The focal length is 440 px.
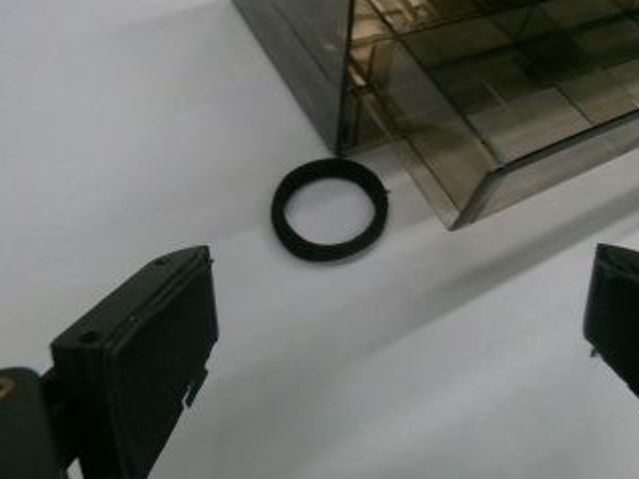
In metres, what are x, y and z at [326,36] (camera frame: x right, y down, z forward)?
(0.003, -0.071, 0.151)

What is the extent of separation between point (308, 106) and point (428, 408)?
13.3cm

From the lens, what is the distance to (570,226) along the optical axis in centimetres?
17.5

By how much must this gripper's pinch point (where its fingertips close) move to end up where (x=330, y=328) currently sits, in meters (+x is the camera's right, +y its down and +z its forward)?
(-0.015, 0.023, 0.036)

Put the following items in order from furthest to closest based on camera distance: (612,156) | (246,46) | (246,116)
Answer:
(246,46), (246,116), (612,156)

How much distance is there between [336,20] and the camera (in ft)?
0.458

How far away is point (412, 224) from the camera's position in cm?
17.2

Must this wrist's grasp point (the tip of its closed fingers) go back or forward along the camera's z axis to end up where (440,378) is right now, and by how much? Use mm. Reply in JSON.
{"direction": "forward", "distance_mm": 28}

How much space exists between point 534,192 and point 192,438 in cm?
13.2

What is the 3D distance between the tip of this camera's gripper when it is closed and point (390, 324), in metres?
0.044

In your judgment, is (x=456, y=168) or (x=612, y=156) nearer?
(x=456, y=168)

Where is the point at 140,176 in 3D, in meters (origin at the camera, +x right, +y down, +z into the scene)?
(-0.070, -0.025, 0.178)

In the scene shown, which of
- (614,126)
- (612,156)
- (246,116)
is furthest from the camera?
(246,116)

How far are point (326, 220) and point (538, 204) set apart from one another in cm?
9.3

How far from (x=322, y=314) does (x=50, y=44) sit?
189 mm

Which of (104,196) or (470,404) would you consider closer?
(470,404)

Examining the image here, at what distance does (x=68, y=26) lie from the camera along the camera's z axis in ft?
0.742

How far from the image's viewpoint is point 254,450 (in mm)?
128

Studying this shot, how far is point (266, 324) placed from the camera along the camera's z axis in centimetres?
14.8

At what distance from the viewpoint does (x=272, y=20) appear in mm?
197

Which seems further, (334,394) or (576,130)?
(576,130)

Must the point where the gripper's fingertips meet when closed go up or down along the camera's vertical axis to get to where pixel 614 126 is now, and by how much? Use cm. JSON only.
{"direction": "up", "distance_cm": 4.0}

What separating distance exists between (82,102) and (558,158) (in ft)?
0.634

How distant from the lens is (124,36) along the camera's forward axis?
224mm

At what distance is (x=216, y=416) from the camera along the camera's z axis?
13.3 centimetres

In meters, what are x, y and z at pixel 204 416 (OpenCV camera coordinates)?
(-0.034, 0.053, 0.133)

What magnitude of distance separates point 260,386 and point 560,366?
0.102 meters
